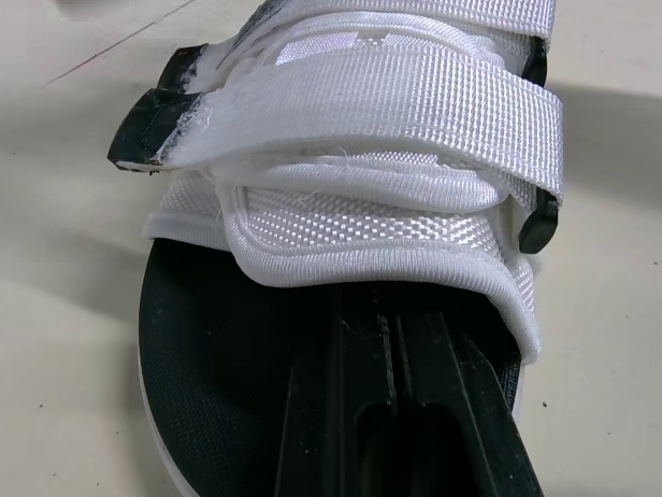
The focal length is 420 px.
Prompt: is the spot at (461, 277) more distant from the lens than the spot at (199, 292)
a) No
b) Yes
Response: a)

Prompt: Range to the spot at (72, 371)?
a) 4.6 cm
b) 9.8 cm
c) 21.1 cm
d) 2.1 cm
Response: b)

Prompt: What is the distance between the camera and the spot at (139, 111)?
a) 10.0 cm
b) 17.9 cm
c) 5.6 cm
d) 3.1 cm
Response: a)

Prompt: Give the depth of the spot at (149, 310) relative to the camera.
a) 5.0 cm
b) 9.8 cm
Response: b)

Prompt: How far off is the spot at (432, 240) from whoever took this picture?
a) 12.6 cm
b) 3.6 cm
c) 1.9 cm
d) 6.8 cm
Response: d)

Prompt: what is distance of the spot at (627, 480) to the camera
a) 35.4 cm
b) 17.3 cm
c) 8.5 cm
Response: c)

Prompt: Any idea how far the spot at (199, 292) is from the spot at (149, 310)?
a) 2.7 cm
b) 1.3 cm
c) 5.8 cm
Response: b)

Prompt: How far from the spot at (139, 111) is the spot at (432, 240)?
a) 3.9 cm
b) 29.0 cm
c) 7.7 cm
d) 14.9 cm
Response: c)

